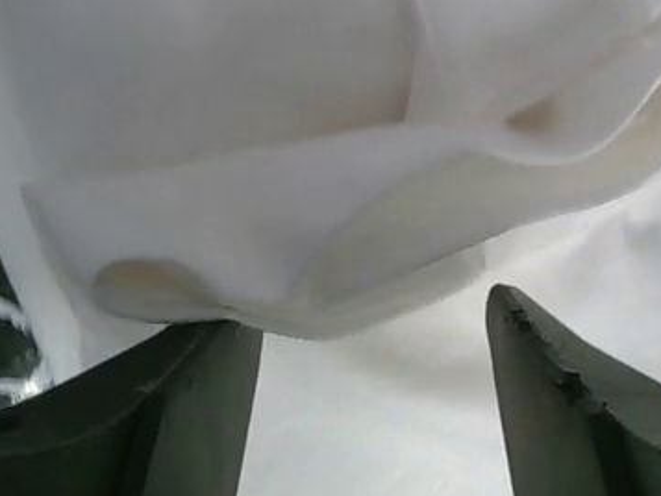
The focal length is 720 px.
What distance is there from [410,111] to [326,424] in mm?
85

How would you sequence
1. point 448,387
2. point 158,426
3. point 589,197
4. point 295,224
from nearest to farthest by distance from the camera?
point 158,426 < point 295,224 < point 589,197 < point 448,387

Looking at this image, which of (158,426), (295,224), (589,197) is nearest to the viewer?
(158,426)

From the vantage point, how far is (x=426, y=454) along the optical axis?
0.676 feet

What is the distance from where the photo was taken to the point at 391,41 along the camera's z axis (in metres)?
0.14

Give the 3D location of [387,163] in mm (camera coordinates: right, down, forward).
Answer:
(11, -16, 138)

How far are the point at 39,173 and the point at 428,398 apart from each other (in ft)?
0.36

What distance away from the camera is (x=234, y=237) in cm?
13.7

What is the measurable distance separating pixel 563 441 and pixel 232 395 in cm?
5.7

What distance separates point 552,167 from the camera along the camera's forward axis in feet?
0.47

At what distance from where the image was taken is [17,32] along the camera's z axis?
0.408 ft

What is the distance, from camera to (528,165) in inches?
5.54

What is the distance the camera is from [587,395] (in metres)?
0.09

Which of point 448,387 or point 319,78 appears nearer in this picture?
point 319,78

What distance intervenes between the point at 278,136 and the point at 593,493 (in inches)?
3.51

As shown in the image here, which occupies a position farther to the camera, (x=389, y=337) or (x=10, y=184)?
(x=389, y=337)

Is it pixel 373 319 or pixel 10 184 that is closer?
pixel 10 184

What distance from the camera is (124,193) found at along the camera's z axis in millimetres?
140

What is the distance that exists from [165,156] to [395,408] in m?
0.09

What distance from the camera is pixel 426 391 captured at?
0.624 feet

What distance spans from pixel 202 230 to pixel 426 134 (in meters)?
0.05

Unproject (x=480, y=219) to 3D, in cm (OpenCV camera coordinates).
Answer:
(3.1, -0.6, 14.6)

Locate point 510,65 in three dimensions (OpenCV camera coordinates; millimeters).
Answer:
(37, -37, 144)
